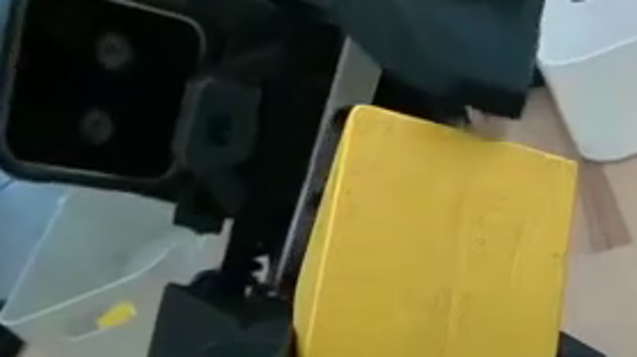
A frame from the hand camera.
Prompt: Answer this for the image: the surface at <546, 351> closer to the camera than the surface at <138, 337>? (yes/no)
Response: Yes.

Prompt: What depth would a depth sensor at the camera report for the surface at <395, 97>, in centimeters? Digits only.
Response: 17.2

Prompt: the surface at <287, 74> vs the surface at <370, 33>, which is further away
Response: surface at <287, 74>

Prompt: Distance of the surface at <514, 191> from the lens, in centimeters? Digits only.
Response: 10.1

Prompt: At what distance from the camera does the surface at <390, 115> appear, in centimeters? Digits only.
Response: 10.3

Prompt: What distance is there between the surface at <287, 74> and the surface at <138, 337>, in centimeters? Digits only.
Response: 36.8

